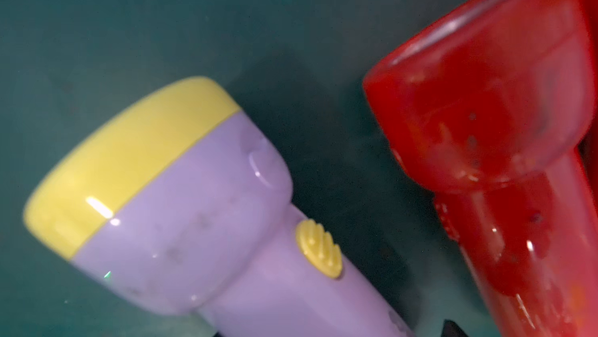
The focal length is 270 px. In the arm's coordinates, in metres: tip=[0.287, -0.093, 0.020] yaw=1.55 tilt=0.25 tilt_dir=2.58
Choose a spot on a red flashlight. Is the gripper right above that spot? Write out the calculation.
Red flashlight: at (479, 116)
Going straight down, the gripper lands at: (334, 300)
Error right in the image ~ 0.024 m
Error up in the image ~ 0.069 m
Image right, in the arm's axes = (cos(yaw), sin(yaw)) = (cos(1.55), sin(1.55)) = (0.021, 1.000)
Image up, in the arm's axes = (-sin(yaw), cos(yaw)) = (-1.000, 0.021)
Move = error right * image right + error up * image up = 0.024 * (0.021, 1.000) + 0.069 * (-1.000, 0.021) = (-0.068, 0.025) m
Goal = tip + move = (0.287, -0.093) + (-0.068, 0.025) = (0.219, -0.068) m
Distance to move = sqrt((-0.068)**2 + 0.025**2) = 0.072 m
Lined up (within 0.02 m)? 0.072 >= 0.02, so no
